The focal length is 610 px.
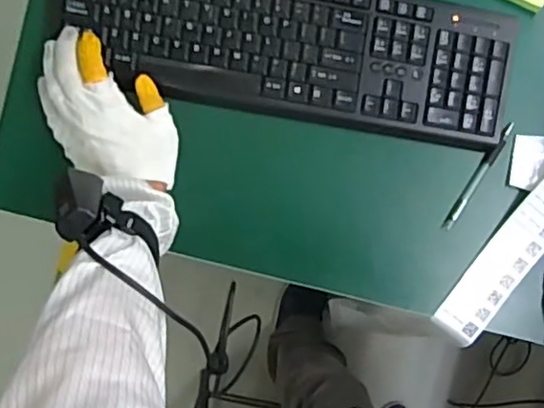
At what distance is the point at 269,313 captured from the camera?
119.9cm

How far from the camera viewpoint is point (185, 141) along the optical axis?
2.159ft

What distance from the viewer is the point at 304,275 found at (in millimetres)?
635

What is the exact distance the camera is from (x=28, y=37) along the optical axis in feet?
1.995

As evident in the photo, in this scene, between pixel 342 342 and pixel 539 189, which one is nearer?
pixel 539 189

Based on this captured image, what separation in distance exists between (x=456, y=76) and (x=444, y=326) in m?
0.243

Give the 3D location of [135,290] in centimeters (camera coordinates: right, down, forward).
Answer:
(-9.6, 6.5, 45.5)

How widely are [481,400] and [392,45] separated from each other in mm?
804

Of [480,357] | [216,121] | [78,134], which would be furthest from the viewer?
[480,357]

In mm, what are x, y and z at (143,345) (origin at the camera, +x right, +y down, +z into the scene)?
(-85, 98, 423)

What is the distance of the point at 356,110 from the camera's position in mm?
594

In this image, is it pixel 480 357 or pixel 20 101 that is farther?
pixel 480 357

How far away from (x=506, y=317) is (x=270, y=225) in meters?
0.265

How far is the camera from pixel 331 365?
0.890m

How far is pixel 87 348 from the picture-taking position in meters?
0.375

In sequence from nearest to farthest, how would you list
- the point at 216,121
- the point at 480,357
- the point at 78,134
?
1. the point at 78,134
2. the point at 216,121
3. the point at 480,357

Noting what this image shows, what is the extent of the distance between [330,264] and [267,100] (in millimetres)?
172

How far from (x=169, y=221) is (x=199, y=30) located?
0.181 metres

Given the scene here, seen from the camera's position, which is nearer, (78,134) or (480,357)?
(78,134)

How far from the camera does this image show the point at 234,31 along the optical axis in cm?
59.9

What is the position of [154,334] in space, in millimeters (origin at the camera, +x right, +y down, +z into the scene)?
(-81, 95, 442)

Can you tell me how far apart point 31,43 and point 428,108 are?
0.362 metres

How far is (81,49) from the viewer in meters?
0.570
